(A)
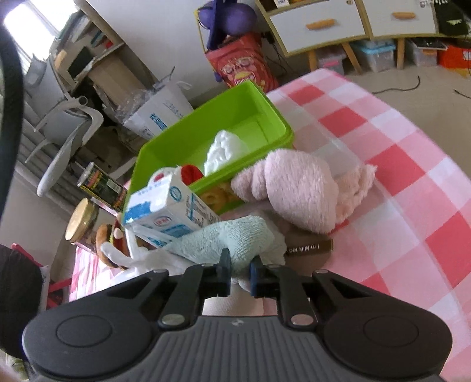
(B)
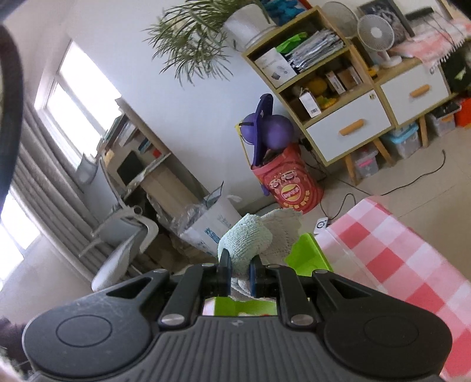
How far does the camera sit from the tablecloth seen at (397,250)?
Approximately 29.7 cm.
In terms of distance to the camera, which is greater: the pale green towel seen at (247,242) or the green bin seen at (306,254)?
The green bin.
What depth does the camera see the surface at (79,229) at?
Approximately 137.4 cm.
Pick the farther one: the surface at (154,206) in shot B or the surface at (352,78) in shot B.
The surface at (154,206) in shot B.
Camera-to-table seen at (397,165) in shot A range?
Approximately 18.9 cm.
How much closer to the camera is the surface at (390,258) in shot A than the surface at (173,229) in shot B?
108.6 cm.
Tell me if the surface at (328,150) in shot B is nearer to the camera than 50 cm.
No.
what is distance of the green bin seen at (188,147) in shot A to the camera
Approximately 40.4 cm.
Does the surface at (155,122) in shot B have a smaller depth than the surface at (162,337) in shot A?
No.
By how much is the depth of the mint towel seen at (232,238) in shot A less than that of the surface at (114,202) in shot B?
103.4 cm.
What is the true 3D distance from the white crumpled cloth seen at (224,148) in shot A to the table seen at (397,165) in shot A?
Approximately 19.3 cm.
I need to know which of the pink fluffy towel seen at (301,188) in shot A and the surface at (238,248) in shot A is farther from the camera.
The pink fluffy towel seen at (301,188) in shot A.
